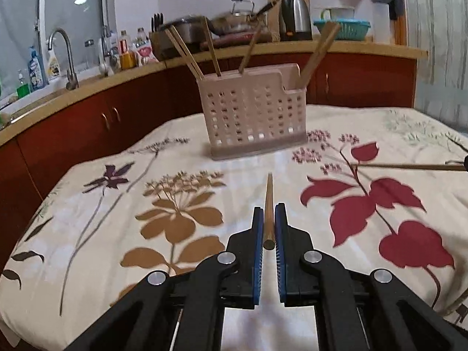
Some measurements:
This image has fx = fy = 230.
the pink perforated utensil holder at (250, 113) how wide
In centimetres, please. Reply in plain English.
17.8 centimeters, roughly.
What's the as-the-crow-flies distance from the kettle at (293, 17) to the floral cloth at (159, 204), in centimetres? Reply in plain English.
About 88.3 centimeters apart.
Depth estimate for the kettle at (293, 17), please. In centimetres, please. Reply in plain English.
Estimated at 81.7 centimeters.
